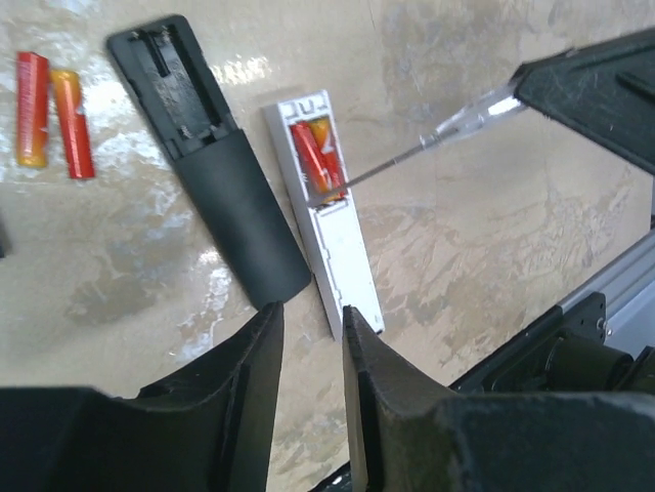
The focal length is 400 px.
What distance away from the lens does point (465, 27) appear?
0.912ft

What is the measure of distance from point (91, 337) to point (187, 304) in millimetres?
46

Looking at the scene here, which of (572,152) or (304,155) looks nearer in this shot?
(304,155)

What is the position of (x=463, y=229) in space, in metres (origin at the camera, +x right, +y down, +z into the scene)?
(0.102, -0.016, 0.316)

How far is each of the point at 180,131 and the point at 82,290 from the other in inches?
3.40

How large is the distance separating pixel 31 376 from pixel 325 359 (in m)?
0.159

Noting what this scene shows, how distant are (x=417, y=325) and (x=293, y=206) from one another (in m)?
0.143

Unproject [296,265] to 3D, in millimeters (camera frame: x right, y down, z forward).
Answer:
(-21, 9, 227)

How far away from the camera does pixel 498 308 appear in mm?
363

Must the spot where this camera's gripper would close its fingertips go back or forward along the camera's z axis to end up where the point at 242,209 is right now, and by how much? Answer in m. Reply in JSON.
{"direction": "forward", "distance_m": 0.056}

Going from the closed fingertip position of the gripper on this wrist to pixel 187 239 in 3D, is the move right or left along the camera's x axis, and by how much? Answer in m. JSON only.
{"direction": "left", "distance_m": 0.067}

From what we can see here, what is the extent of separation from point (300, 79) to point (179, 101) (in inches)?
2.73

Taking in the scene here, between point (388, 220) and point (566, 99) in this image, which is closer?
point (566, 99)

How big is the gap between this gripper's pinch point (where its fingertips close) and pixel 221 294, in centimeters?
8.9

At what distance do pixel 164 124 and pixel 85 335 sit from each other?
10.6 centimetres

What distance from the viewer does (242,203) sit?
203 millimetres

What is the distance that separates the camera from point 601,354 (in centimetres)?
36.6

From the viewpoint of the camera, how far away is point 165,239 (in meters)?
0.198

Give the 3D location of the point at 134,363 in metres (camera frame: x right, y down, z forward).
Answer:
(-0.101, 0.058, 0.201)

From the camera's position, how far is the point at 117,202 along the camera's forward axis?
7.23 inches

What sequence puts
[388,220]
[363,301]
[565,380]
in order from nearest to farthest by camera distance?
[363,301], [388,220], [565,380]

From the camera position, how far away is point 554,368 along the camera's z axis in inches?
15.15

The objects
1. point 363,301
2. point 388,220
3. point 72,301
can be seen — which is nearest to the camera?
point 72,301

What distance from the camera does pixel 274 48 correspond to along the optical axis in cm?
21.0

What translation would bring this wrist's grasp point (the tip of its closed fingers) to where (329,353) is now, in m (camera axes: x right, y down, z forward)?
(0.005, 0.045, 0.118)

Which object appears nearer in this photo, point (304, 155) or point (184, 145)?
point (184, 145)

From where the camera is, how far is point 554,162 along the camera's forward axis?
368 mm
